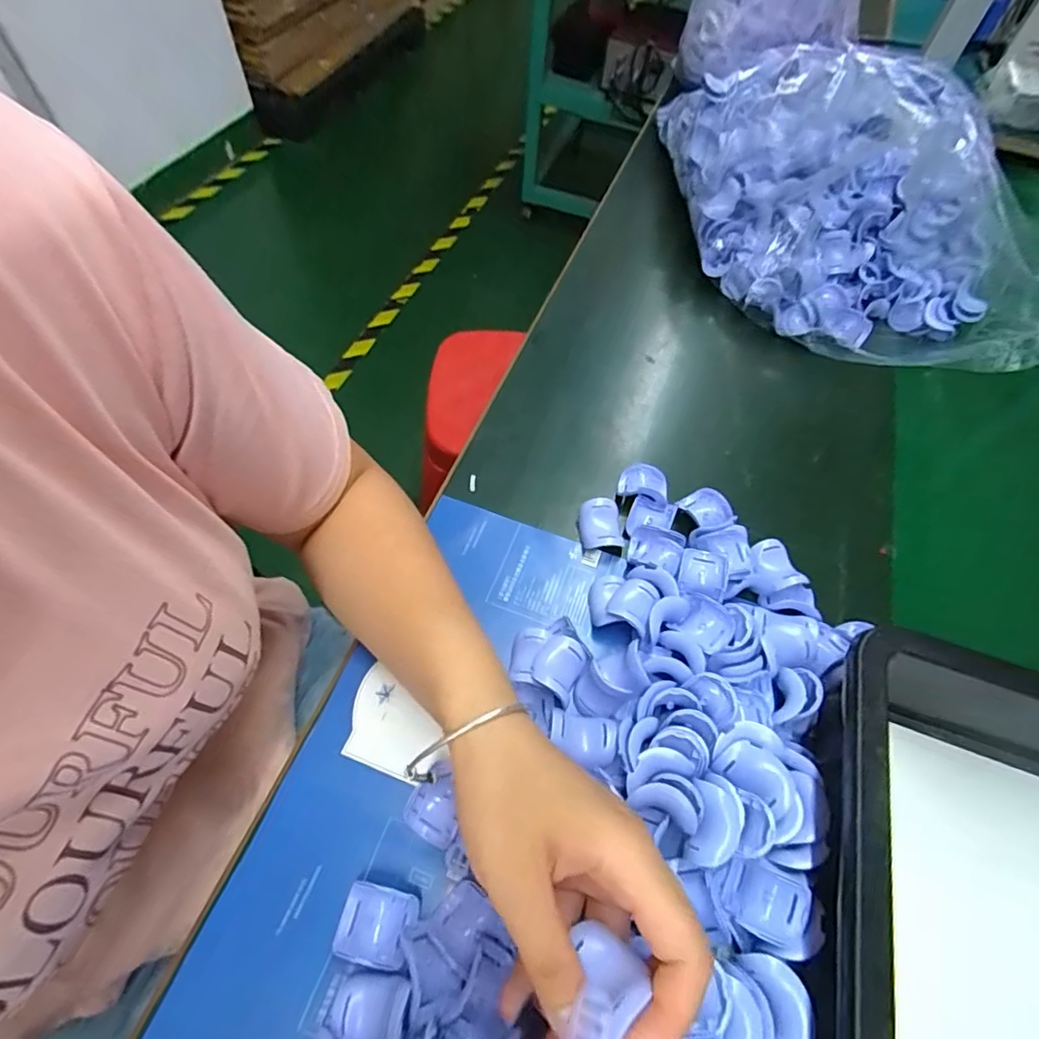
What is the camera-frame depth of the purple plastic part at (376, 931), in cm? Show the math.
Opposite edges: (388, 887), (364, 967)
True span across the view ≈ 4.2 cm
Apparent span = √((388 - 364)² + (967 - 887)²) = 84 px
Focal length ≈ 540 px
Depth = focal length · true span / apparent span = 540 · 4.2 / 84 = 27.0 cm
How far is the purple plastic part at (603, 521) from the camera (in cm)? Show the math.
Opposite edges: (600, 497), (600, 550)
True span across the view ≈ 3.8 cm
Apparent span = 550 - 497 = 53 px
Depth = focal length · true span / apparent span = 540 · 3.8 / 53 = 38.7 cm
